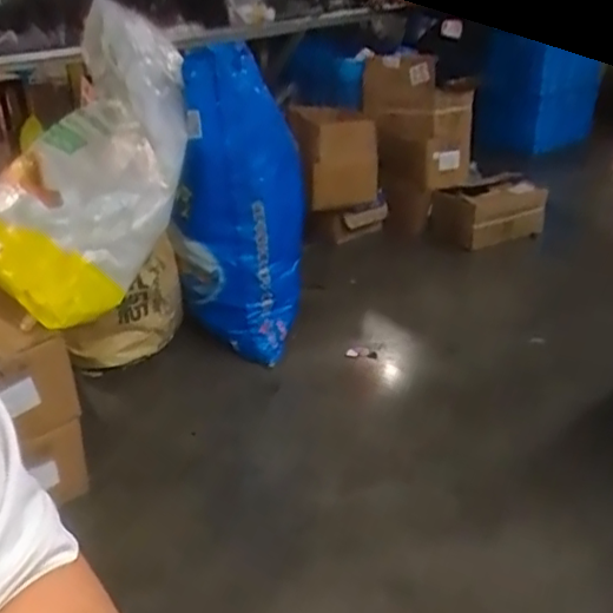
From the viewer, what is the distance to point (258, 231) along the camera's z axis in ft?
5.67

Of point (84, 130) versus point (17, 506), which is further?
point (84, 130)

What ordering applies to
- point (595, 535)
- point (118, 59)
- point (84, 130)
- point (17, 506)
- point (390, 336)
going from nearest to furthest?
point (17, 506)
point (595, 535)
point (118, 59)
point (84, 130)
point (390, 336)

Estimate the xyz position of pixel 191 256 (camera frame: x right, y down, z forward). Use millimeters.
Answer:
(-290, -126, 1797)

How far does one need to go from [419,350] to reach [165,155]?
0.87 metres

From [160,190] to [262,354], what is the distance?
52.2 cm

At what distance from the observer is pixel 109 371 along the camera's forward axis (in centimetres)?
193.4

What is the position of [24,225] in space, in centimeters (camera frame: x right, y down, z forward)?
(-60.0, -17.2, 150.4)

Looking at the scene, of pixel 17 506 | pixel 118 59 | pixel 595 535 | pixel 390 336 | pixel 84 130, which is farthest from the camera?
pixel 390 336

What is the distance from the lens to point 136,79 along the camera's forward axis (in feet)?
5.21

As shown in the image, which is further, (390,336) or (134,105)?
(390,336)

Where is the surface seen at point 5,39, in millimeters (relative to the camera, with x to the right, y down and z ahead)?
(-880, -780, 2075)

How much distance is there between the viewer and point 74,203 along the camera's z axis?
152.0 centimetres

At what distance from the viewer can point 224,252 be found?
1.75 m

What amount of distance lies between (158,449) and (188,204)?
0.63 meters

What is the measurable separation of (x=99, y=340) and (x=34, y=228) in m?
0.35

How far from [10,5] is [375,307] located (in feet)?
4.93

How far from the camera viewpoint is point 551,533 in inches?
52.58

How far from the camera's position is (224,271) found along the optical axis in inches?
69.06

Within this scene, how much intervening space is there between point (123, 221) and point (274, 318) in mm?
428

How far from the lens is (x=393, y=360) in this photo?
1989 mm

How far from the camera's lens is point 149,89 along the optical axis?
1605 mm

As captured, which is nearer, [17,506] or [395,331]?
[17,506]
